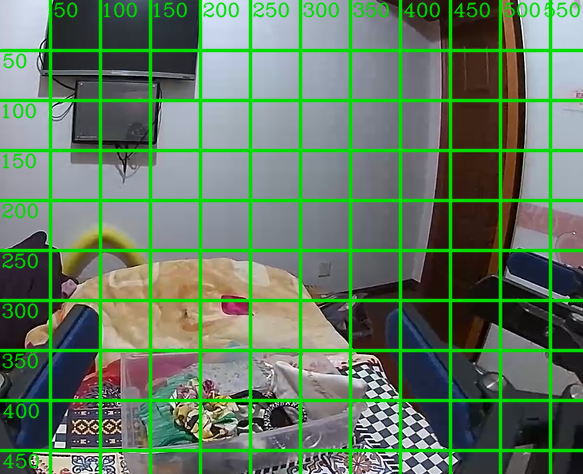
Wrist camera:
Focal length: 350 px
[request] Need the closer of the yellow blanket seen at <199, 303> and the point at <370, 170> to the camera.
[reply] the yellow blanket seen at <199, 303>
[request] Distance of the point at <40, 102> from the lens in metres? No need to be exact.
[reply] 1.2 m
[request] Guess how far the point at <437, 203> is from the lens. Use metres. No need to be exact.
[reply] 2.4 m
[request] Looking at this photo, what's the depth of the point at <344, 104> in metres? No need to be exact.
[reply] 2.0 m
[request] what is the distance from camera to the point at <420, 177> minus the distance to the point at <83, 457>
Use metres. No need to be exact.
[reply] 2.1 m
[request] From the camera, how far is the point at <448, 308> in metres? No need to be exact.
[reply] 2.3 m
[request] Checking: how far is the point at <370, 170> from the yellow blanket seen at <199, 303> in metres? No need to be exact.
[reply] 1.6 m
